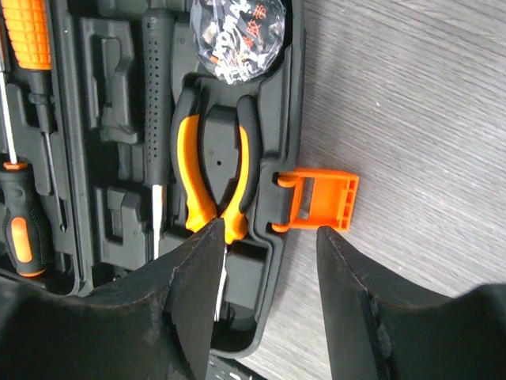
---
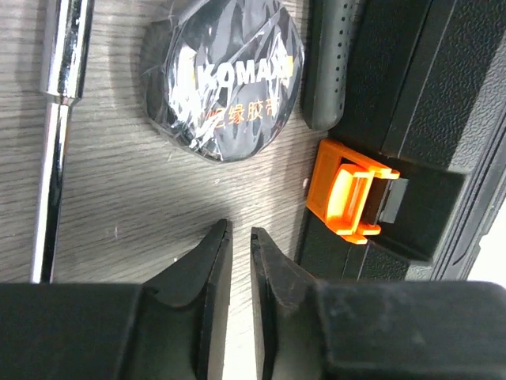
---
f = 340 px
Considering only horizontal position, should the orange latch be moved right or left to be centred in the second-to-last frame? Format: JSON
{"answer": "left"}
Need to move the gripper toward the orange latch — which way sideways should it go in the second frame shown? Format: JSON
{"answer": "right"}
